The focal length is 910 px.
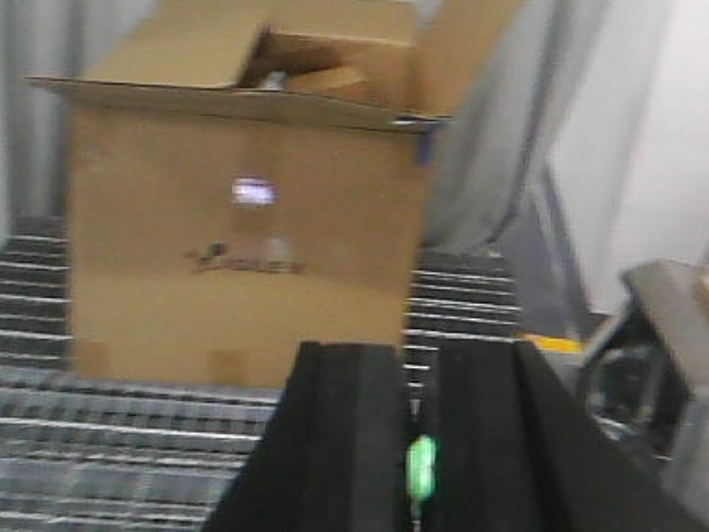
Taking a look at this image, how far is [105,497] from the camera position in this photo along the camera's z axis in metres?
1.372

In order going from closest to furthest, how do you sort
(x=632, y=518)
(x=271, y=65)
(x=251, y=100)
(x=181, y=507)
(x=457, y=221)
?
(x=632, y=518), (x=251, y=100), (x=181, y=507), (x=271, y=65), (x=457, y=221)

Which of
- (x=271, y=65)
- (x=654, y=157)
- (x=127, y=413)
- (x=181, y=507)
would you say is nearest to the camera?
(x=181, y=507)

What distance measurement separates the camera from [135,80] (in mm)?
1273

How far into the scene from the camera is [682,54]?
161.6 centimetres

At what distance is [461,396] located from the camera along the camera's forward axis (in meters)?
0.110

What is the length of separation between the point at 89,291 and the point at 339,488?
1.332 m

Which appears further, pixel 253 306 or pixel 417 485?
pixel 253 306

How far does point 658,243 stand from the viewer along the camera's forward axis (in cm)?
181.6

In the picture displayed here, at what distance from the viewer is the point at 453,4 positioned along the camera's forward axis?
146.9 centimetres

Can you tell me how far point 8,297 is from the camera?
164.5 cm

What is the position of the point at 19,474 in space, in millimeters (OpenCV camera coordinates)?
(-471, 290, 1374)

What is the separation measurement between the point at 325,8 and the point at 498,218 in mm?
574

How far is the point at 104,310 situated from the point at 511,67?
88.2 centimetres

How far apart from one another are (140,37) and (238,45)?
7.64 inches

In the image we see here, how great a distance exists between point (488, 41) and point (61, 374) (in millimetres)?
834

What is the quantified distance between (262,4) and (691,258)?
99.0cm

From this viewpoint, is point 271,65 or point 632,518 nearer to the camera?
point 632,518

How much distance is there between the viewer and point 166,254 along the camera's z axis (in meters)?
1.336

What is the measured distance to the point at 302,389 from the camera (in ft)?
0.367

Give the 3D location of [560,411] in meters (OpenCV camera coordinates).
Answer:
(0.023, 0.016, 0.102)

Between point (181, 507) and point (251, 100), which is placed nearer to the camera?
point (251, 100)

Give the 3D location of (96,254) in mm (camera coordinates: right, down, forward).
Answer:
(-366, -18, 1336)
